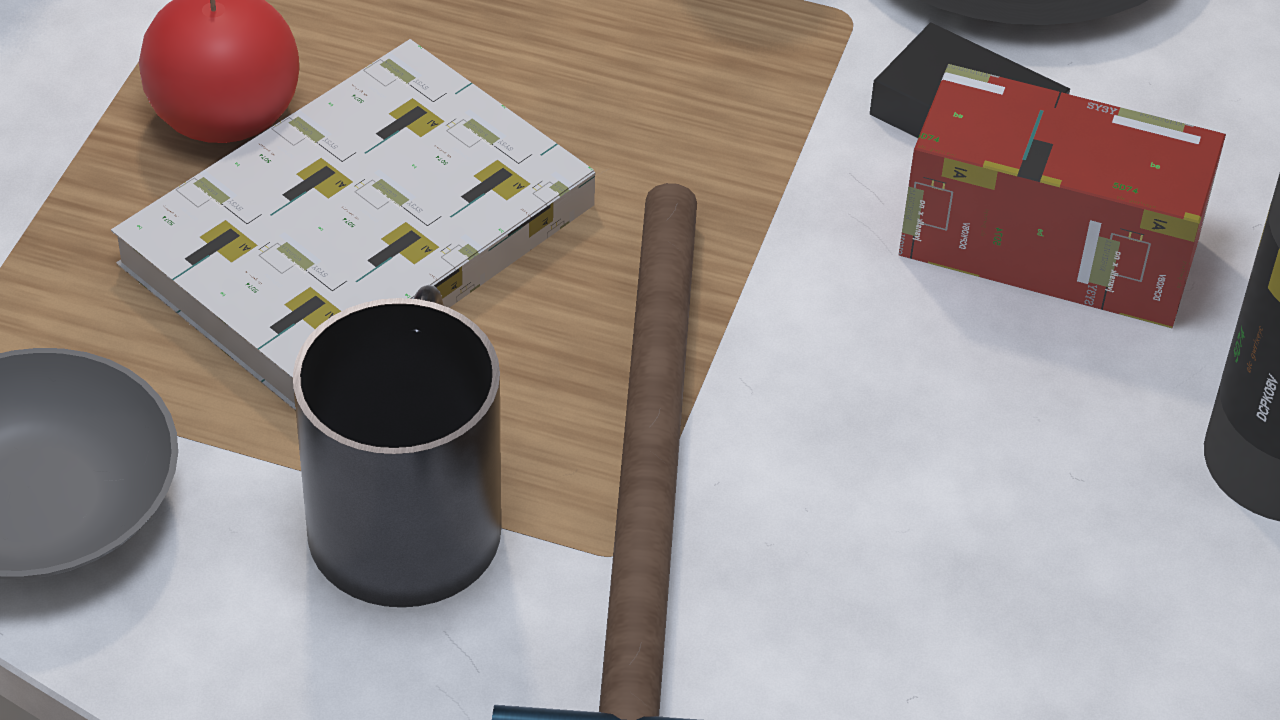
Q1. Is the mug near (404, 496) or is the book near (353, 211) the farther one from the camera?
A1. The book.

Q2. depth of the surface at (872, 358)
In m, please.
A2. Approximately 1.32m.

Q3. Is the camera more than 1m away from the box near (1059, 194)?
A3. Yes.

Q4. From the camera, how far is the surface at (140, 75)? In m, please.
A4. Approximately 1.38m.

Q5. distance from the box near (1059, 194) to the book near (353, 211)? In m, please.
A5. Approximately 0.33m.

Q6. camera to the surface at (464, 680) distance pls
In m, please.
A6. Approximately 1.19m.

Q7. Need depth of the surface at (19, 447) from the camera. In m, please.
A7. Approximately 1.26m.

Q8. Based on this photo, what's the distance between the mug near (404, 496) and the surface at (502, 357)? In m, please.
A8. Approximately 0.17m.

